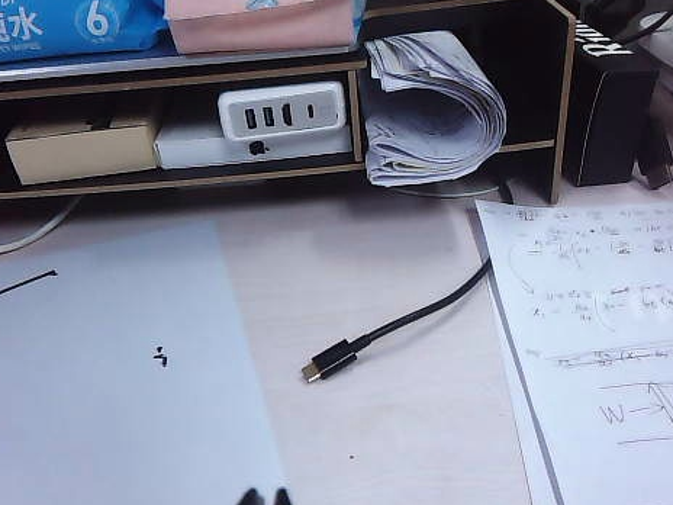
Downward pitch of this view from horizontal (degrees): 33
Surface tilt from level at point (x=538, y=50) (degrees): 86
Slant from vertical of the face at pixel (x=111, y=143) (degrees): 1
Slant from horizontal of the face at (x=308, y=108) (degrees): 82
